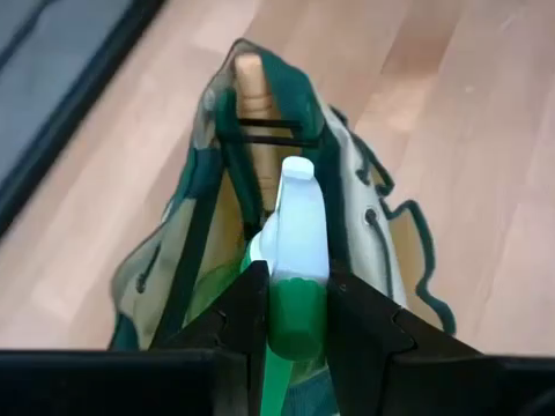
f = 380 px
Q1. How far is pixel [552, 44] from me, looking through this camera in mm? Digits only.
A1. 350

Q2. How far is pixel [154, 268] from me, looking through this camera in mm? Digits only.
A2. 162

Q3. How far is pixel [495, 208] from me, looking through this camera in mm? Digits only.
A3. 304

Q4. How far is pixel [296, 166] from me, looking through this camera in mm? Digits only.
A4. 150

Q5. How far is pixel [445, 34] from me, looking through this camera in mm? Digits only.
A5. 361

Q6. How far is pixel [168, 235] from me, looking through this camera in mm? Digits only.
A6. 164

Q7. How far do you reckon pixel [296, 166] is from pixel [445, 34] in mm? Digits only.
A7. 298

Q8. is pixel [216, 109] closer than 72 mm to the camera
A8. No

